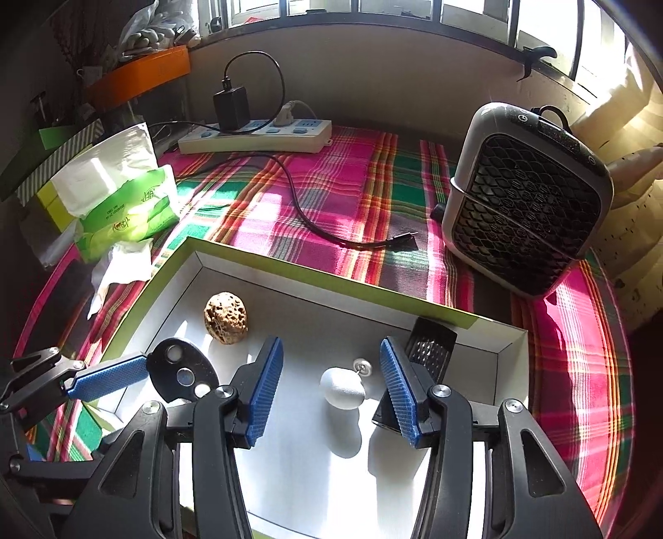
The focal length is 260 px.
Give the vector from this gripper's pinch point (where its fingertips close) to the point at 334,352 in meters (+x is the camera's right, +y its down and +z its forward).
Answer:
(0.002, 0.009, 0.021)

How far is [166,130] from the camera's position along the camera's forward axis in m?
0.41

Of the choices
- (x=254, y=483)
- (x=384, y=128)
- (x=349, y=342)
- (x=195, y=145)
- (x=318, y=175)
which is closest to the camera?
(x=254, y=483)

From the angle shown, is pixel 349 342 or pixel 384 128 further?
pixel 384 128

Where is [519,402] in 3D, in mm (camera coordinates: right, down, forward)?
(65, 42, 61)

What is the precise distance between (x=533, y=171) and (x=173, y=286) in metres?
0.26

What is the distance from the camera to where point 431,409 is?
2.79 inches

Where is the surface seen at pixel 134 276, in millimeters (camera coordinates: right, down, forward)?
(-171, -2, 177)

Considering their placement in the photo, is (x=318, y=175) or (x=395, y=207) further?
(x=318, y=175)

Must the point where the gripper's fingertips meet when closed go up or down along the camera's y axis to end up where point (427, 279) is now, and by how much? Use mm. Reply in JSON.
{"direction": "up", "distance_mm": 35}

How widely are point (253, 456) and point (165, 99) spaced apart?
0.63 m

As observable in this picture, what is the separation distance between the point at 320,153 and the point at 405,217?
0.16 m

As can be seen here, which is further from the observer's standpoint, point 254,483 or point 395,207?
point 395,207

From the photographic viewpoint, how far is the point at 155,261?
0.20m

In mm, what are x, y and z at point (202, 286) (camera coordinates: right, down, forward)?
(-98, 7, 180)

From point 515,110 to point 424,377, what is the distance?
0.530 feet

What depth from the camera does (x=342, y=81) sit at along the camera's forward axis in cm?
35.6

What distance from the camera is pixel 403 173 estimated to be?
0.925ft

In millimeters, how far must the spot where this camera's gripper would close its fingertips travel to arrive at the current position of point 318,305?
45

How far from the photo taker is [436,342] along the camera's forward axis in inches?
5.05

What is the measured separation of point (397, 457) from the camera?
0.11 metres

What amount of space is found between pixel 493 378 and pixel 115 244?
1.117 feet

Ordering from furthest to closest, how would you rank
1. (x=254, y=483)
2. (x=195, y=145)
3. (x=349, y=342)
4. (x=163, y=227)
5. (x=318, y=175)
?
(x=195, y=145) > (x=318, y=175) > (x=163, y=227) > (x=349, y=342) > (x=254, y=483)

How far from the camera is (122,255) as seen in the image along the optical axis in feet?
0.59

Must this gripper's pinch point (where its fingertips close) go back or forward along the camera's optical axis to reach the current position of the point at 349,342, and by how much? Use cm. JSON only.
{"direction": "forward", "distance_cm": 2.5}

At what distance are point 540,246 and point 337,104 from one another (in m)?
0.42

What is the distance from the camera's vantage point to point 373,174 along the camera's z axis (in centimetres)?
27.6
